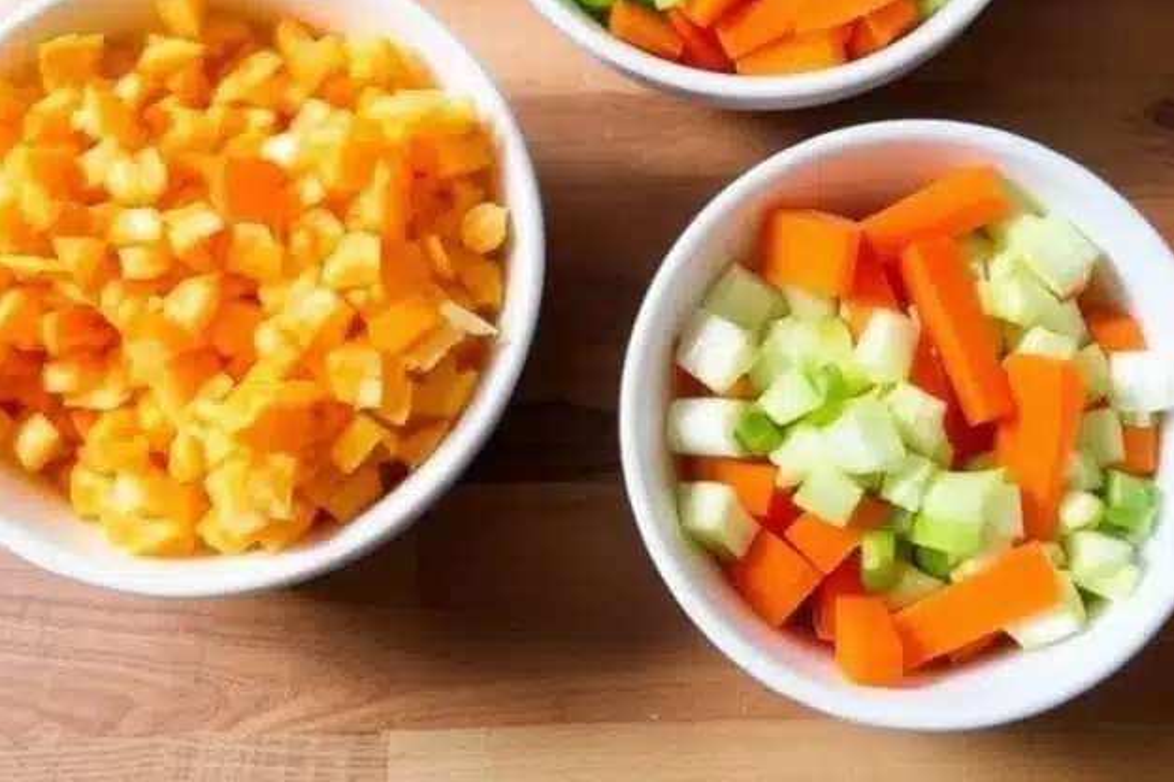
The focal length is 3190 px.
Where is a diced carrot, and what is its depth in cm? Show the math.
Position in the image: (956, 325)
Edge pixels: (920, 238), (994, 417)
Size in the image = √((994 − 920)² + (417 − 238)²) = 194 px
Actual size ≈ 4.5 cm
Depth = focal length × actual size / size in the image = 3190 × 4.5 / 194 = 74.0 cm
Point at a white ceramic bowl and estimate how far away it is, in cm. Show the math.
Position in the image: (864, 191)
Edge pixels: (777, 155), (1084, 688)
Size in the image = √((1084 − 777)² + (688 − 155)²) = 615 px
Actual size ≈ 14.2 cm
Depth = focal length × actual size / size in the image = 3190 × 14.2 / 615 = 73.7 cm
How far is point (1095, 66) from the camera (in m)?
0.824
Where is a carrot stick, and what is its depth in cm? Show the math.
Position in the image: (1039, 434)
Edge pixels: (1035, 539), (1046, 357)
Size in the image = √((1046 − 1035)² + (539 − 357)²) = 182 px
Actual size ≈ 4.2 cm
Depth = focal length × actual size / size in the image = 3190 × 4.2 / 182 = 73.6 cm
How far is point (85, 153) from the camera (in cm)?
73.0
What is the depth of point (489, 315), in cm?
73.9
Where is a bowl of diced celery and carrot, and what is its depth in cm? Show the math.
Position in the image: (922, 424)
Edge pixels: (726, 193), (1125, 662)
Size in the image = √((1125 − 726)² + (662 − 193)²) = 616 px
Actual size ≈ 14.3 cm
Depth = focal length × actual size / size in the image = 3190 × 14.3 / 616 = 74.1 cm
